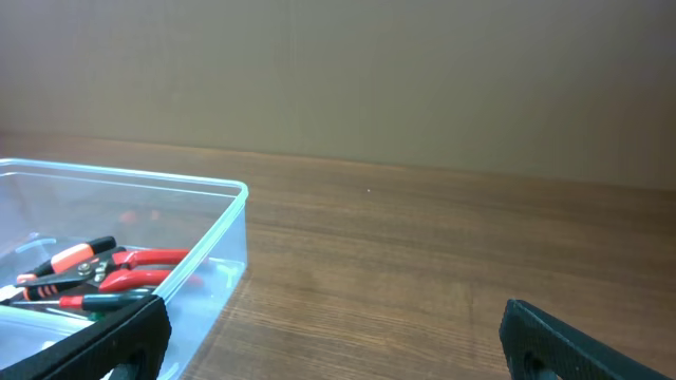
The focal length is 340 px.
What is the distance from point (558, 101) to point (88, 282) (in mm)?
658

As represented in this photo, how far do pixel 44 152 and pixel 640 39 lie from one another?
101.9cm

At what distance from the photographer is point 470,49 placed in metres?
0.519

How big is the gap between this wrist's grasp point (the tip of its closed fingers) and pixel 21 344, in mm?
240

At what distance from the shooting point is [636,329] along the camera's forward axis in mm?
311

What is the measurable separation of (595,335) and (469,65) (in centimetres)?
39.4

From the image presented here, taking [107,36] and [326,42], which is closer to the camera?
[326,42]

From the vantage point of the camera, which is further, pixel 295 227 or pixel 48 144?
pixel 48 144

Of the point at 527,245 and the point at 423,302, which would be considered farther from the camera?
the point at 527,245

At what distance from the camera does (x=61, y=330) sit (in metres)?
0.190

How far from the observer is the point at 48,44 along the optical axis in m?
0.667

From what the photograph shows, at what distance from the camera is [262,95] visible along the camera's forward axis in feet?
2.045

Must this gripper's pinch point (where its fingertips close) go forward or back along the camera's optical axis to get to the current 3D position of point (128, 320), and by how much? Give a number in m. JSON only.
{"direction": "back", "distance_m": 0.018}

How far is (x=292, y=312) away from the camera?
0.326m

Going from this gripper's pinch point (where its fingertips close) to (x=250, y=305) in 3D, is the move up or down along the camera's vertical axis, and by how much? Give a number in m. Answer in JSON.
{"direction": "down", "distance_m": 0.079}

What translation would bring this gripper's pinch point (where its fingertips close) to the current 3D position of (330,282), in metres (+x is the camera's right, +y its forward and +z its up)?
(-0.005, 0.267, -0.064)

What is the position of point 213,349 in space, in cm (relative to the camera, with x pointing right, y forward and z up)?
(-10.3, 28.9, -13.7)

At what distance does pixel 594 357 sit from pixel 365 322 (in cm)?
27.0

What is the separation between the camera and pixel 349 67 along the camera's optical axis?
0.568 metres

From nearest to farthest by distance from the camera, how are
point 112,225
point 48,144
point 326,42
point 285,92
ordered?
point 112,225 → point 326,42 → point 285,92 → point 48,144

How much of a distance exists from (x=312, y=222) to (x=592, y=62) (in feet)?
1.532

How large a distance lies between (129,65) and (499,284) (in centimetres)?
72.2

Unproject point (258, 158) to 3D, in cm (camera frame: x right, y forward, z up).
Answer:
(-14.4, 64.6, 5.7)

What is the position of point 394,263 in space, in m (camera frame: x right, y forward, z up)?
(0.068, 0.391, -0.085)

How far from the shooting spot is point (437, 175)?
1.932ft

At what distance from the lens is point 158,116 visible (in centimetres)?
69.1

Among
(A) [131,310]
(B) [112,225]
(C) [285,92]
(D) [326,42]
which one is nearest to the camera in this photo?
(A) [131,310]
